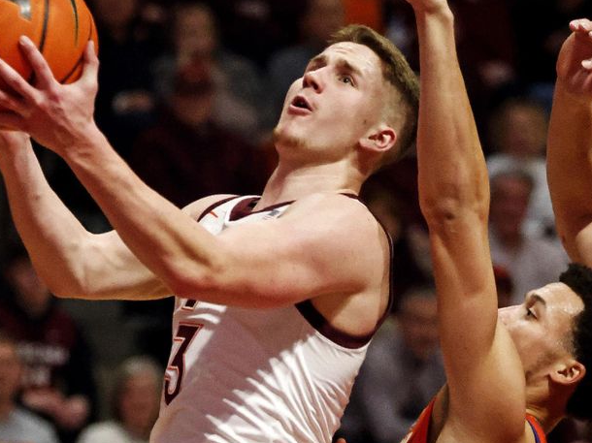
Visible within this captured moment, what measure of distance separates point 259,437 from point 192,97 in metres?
10.4

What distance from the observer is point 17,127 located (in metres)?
6.29

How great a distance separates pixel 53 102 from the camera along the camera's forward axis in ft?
19.8

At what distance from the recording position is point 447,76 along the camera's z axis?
6.75 meters

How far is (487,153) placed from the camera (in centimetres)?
1961

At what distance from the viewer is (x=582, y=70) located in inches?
314

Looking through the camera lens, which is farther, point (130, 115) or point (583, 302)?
point (130, 115)

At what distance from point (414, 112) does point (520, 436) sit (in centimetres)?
110

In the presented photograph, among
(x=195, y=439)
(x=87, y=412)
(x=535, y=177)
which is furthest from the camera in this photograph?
(x=535, y=177)

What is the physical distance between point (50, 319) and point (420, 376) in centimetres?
219

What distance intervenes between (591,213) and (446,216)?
1.85 meters

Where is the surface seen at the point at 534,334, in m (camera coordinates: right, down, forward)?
(0.68, 0.32, 7.79)

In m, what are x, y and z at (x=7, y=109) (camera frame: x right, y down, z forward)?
(-0.67, -0.26, 6.36)

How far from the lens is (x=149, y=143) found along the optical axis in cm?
1687

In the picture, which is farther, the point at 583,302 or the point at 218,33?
the point at 218,33

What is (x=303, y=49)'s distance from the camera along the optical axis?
19.2m

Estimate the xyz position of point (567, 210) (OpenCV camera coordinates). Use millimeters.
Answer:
(866, -34, 8743)

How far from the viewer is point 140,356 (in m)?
16.7

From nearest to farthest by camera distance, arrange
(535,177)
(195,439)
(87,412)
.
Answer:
1. (195,439)
2. (87,412)
3. (535,177)

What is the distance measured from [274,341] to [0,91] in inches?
44.2

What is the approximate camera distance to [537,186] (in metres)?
18.4

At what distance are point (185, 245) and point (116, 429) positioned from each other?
848 cm
